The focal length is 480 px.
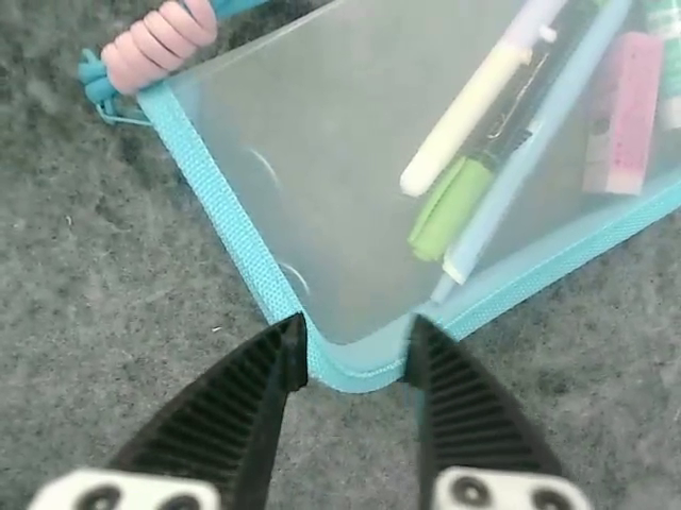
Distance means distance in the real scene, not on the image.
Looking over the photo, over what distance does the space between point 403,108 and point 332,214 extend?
1.91 inches

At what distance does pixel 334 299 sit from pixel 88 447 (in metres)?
0.104

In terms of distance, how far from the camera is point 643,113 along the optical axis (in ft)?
0.641

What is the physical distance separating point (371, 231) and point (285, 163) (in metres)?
0.041

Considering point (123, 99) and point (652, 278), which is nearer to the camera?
point (123, 99)

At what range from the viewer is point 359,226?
18.4 centimetres

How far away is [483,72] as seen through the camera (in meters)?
0.182

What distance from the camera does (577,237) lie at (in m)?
0.191

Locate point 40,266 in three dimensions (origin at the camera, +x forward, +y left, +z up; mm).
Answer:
(168, 108, -4)

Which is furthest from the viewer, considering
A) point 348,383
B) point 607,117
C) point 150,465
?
point 607,117

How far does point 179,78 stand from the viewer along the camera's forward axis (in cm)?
17.0

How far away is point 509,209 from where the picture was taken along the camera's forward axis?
191mm

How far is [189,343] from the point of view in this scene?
6.98 inches

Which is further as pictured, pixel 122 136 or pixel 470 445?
pixel 122 136

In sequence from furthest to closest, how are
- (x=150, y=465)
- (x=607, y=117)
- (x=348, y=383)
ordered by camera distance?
(x=607, y=117) → (x=348, y=383) → (x=150, y=465)

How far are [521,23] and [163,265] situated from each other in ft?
0.530

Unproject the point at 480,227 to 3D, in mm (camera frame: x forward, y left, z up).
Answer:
(186, -51, 11)

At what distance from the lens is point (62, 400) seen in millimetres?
172

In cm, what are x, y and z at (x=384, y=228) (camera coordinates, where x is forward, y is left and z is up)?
(18.5, -1.3, 1.0)

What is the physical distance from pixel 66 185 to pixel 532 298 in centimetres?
18.0

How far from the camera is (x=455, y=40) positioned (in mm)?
184

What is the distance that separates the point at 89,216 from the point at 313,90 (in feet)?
0.300

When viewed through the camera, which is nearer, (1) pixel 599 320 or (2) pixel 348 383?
(2) pixel 348 383
